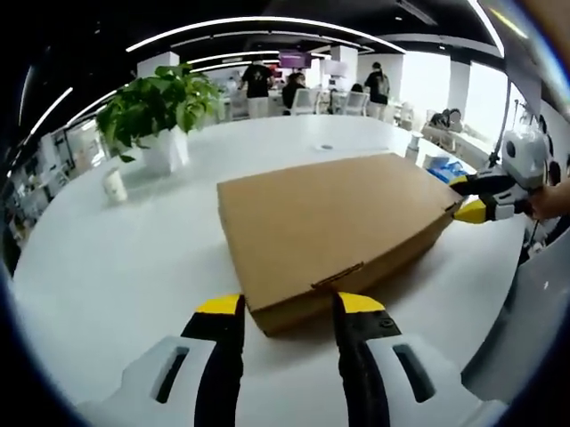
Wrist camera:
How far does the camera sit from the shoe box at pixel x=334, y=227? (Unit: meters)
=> ~0.141 m.
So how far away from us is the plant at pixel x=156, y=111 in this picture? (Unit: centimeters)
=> ~30.4 cm.
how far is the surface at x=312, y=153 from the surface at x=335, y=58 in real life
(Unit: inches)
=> ~253.2 in.
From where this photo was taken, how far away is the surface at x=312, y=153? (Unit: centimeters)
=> ~50.8 cm.
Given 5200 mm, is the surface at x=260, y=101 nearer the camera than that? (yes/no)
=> Yes.
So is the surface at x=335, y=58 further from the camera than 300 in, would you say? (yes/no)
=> No.
